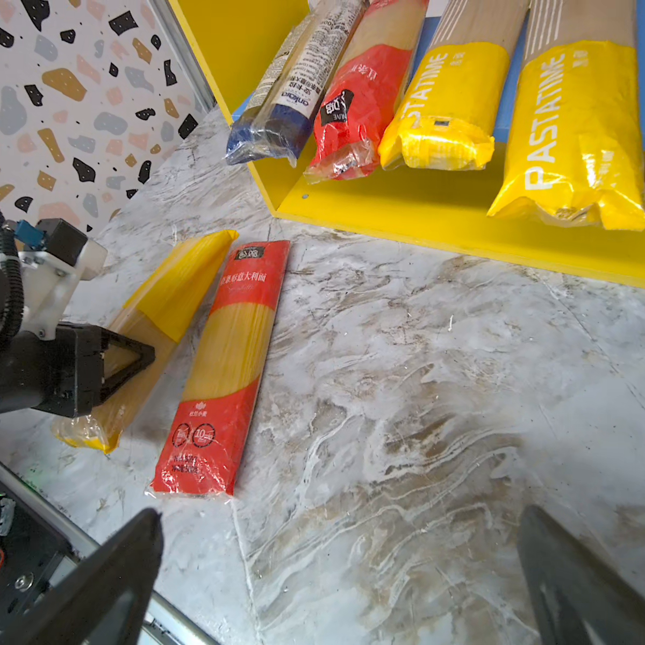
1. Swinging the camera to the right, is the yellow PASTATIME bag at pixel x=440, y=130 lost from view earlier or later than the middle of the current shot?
Later.
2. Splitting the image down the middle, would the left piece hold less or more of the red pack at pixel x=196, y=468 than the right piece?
More.
